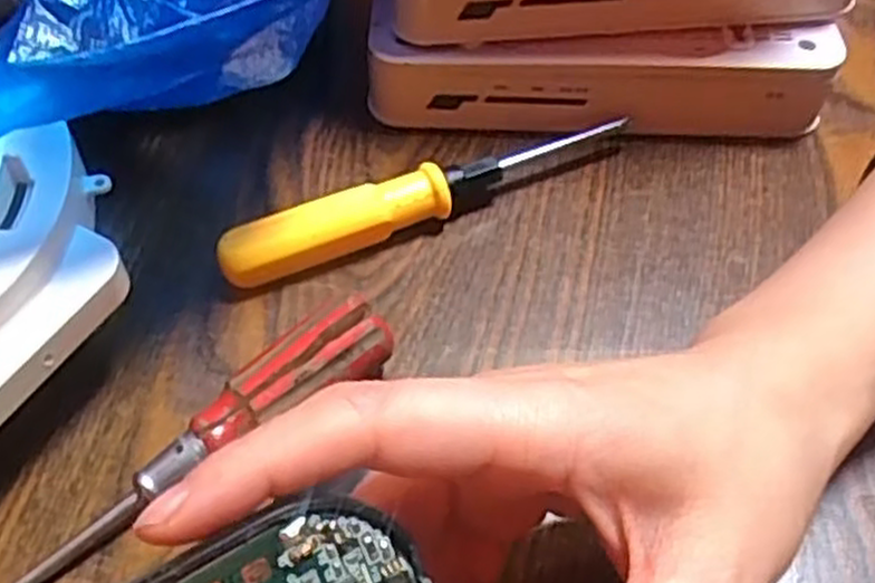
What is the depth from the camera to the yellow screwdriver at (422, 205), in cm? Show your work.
Edge pixels: (220, 266), (626, 125)
Physical size across the view ~ 15.4 cm
Apparent size = sqrt((626 - 220)**2 + (266 - 125)**2) = 430 px
Focal length ~ 880 px
Depth = focal length * physical size / apparent size = 880 * 15.4 / 430 = 31.5 cm
